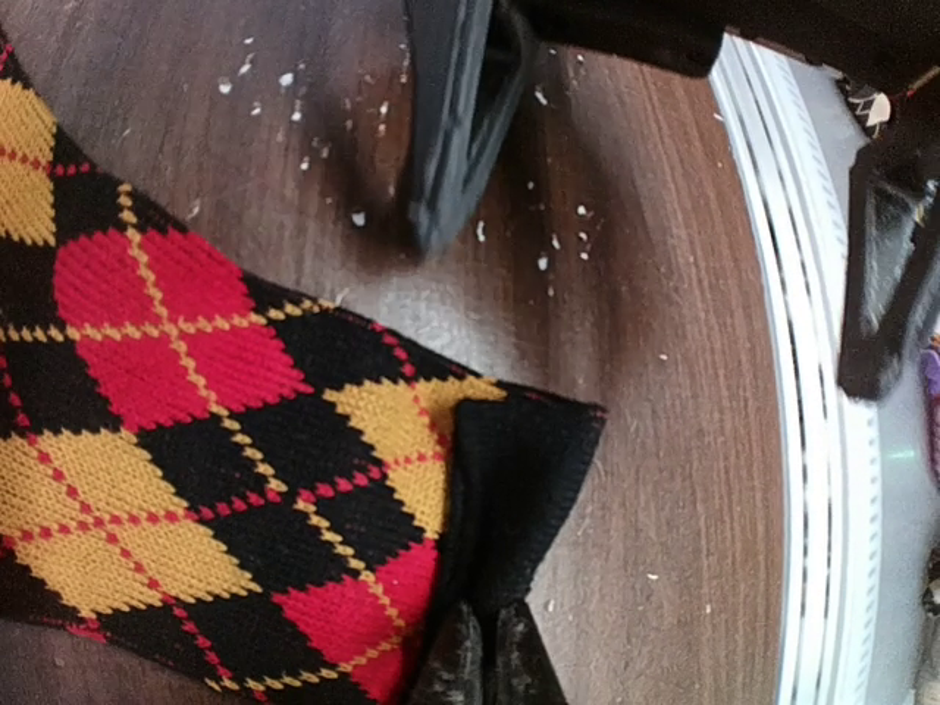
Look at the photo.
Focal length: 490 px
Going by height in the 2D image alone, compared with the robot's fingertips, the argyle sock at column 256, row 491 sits higher.
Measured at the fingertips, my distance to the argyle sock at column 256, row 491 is 5.3 cm.
